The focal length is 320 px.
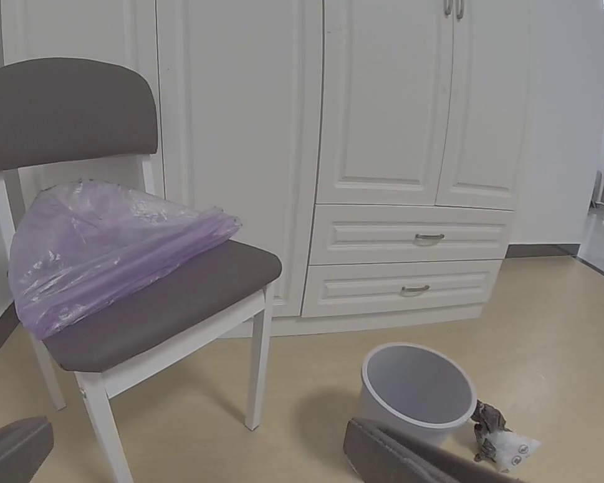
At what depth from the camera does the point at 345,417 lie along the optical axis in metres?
0.77

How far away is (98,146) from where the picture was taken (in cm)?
54.3

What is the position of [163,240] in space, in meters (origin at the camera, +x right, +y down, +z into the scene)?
(-0.194, -0.004, 0.430)

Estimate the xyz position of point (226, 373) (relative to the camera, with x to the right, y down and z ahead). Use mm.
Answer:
(-198, 370, 847)

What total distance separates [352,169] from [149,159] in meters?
0.53

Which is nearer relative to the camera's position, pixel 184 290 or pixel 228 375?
pixel 184 290

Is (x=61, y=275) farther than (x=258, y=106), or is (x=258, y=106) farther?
(x=258, y=106)

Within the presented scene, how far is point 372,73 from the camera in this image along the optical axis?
0.82m

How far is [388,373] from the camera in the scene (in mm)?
704

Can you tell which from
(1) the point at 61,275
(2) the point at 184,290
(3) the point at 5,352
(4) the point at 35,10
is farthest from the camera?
(3) the point at 5,352

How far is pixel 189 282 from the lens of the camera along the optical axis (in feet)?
1.42

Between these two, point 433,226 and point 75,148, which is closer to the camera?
point 75,148

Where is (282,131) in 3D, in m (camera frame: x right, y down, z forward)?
(-0.041, -0.274, 0.801)

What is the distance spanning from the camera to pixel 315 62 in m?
0.77

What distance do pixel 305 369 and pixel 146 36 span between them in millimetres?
968

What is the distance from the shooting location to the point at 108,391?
1.011 feet

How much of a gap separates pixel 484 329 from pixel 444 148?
71.8 centimetres

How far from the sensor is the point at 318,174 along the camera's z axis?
87.0 cm

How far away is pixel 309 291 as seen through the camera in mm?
999

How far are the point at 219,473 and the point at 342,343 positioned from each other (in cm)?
59.3

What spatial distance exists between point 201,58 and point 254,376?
72.0cm

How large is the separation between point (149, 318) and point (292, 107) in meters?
0.64

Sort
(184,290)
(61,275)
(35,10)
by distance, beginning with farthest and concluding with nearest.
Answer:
(35,10) → (184,290) → (61,275)
